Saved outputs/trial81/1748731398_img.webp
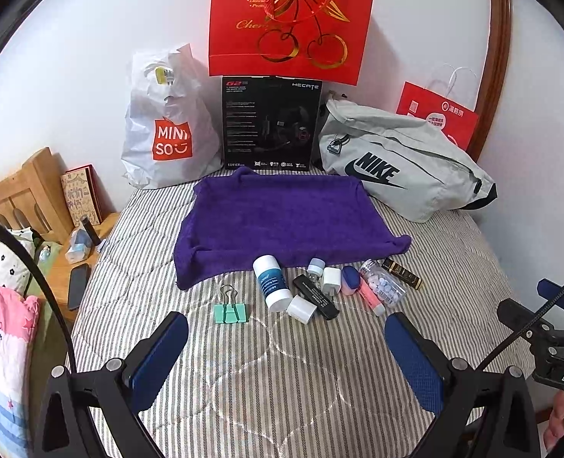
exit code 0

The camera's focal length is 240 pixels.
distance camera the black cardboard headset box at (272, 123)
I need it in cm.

48.5cm

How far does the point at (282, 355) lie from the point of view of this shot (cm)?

25.8cm

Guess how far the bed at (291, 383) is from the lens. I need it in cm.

23.3cm

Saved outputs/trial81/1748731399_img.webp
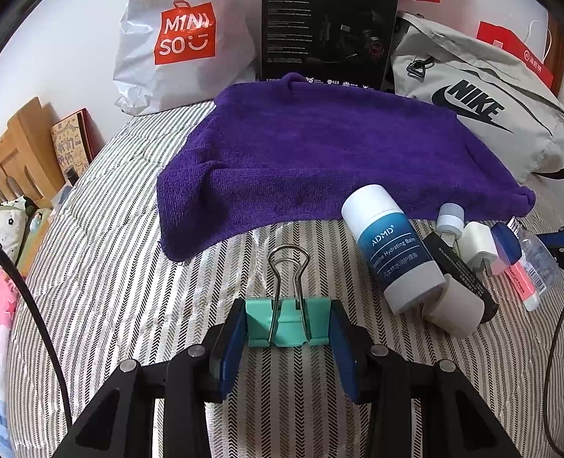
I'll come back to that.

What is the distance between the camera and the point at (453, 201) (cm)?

15.0cm

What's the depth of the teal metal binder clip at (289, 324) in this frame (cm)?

10.9cm

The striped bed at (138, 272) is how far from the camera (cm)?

13.5cm

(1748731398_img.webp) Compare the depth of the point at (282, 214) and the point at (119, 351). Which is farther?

the point at (282, 214)

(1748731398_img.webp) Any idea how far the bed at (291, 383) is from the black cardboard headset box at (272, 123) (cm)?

48.8cm

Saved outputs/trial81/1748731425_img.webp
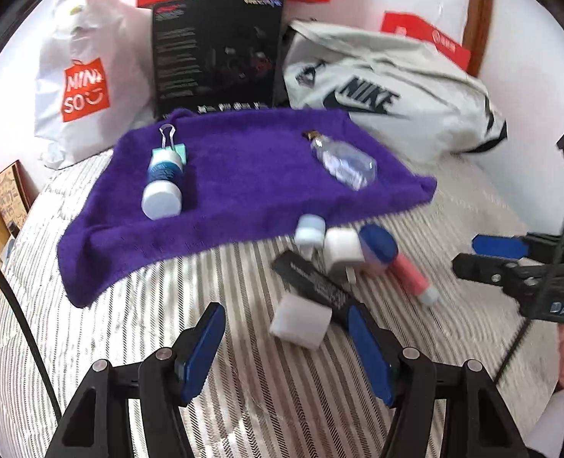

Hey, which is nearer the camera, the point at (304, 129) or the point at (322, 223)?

the point at (322, 223)

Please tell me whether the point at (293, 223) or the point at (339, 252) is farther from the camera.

the point at (293, 223)

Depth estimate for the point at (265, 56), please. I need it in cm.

31.6cm

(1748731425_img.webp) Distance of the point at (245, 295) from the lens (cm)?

16.2cm

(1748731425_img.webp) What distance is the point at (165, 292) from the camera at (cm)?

15.7cm

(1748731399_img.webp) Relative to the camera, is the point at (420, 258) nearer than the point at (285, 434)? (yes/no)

no

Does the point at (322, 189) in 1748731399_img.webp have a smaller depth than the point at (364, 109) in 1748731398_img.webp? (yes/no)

yes

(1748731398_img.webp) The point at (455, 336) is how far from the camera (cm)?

27.3cm

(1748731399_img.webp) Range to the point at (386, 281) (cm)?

11.3cm

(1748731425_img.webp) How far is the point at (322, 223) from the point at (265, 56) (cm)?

31.9cm

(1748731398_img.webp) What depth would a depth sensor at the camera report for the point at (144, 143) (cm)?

41.0cm

